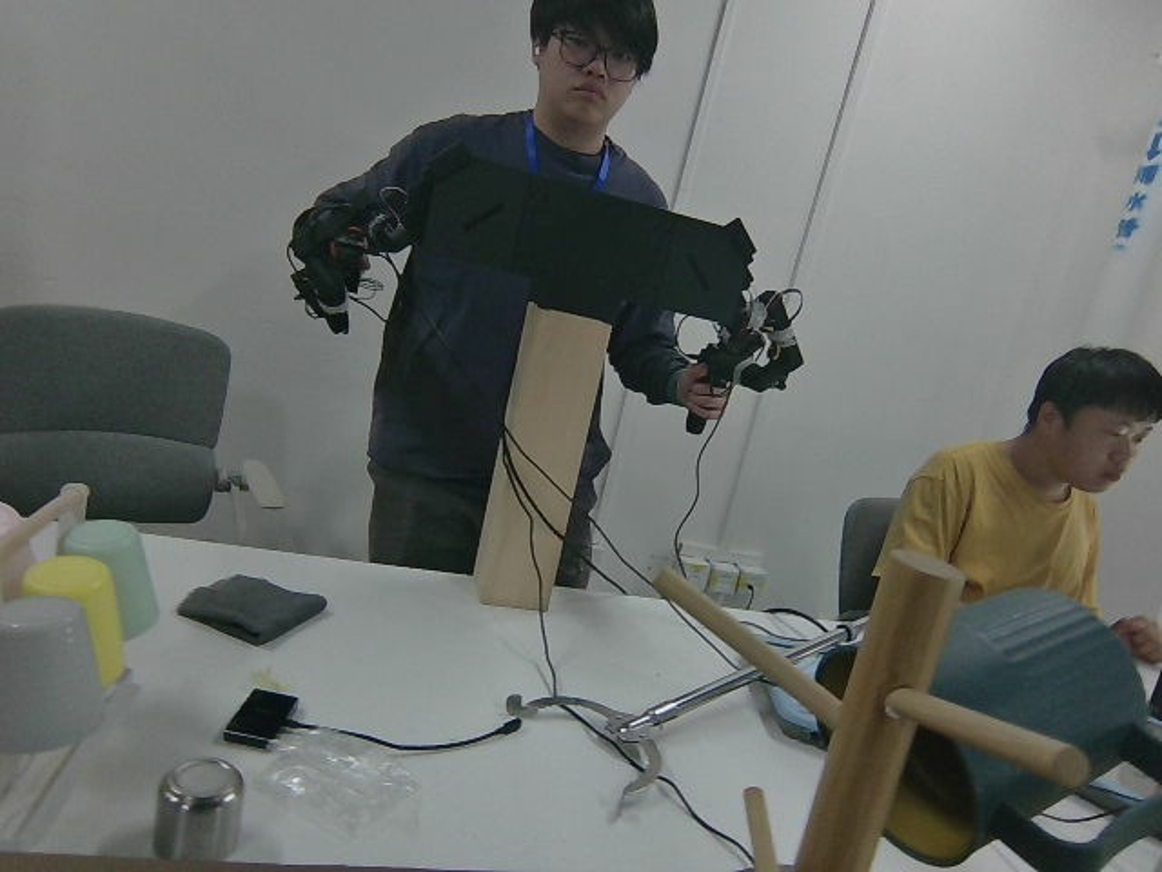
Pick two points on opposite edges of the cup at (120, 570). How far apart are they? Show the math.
Actual span: about 10.0 cm
Edge pixels: (85, 522), (156, 618)
Span in the image = sqrt((156 - 85)^2 + (618 - 522)^2) = 119 px
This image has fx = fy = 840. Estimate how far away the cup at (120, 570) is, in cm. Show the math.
Depth = focal length * actual span / span in the image = 840 * 10.0 / 119 = 70.6 cm
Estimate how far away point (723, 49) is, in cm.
237.2
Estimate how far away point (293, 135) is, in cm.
217.8
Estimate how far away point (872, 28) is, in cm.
244.6
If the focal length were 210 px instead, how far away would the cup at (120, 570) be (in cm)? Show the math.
Depth = focal length * actual span / span in the image = 210 * 10.0 / 119 = 17.6 cm
